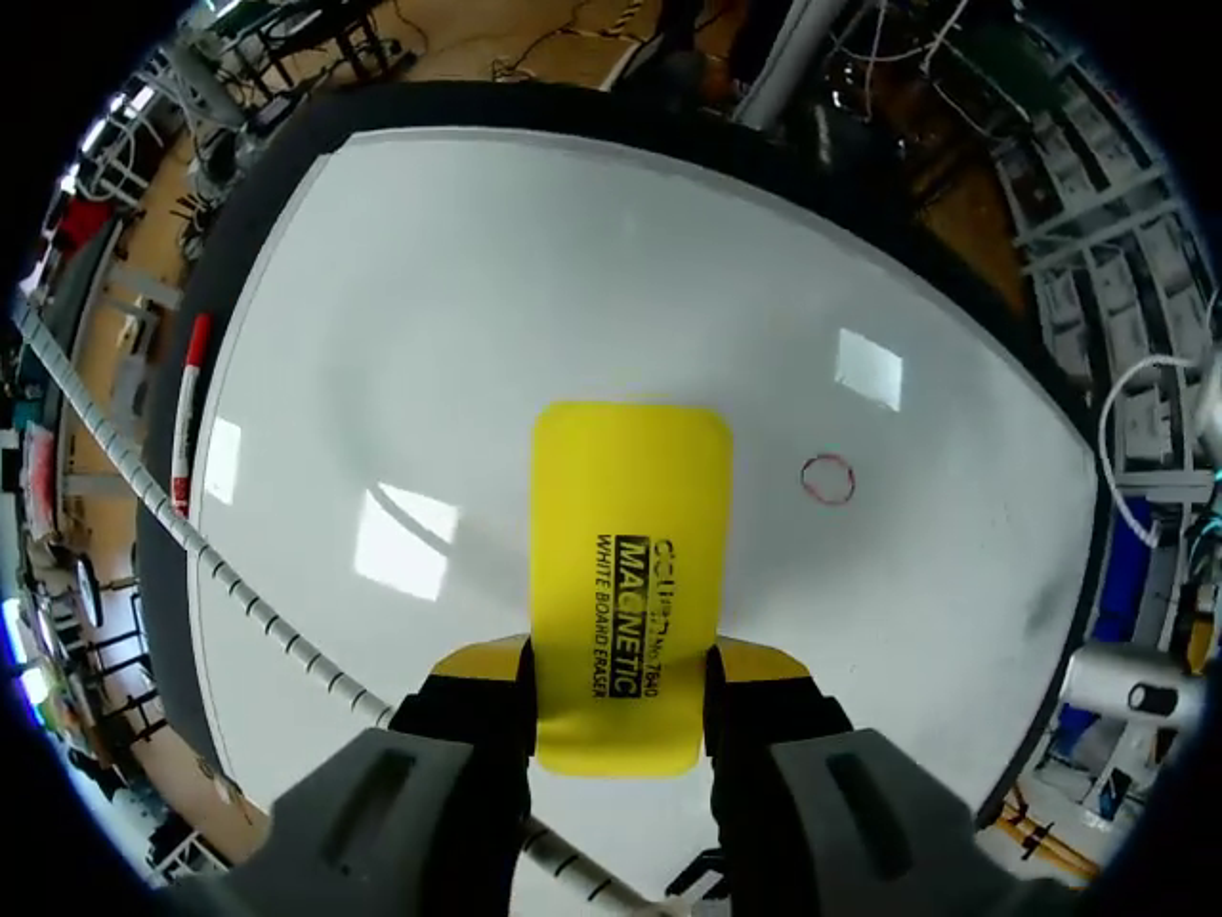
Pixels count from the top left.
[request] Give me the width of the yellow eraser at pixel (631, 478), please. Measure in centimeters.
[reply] Approx. 4.6 centimeters.
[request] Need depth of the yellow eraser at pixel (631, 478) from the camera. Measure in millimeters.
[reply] Approx. 95 millimeters.
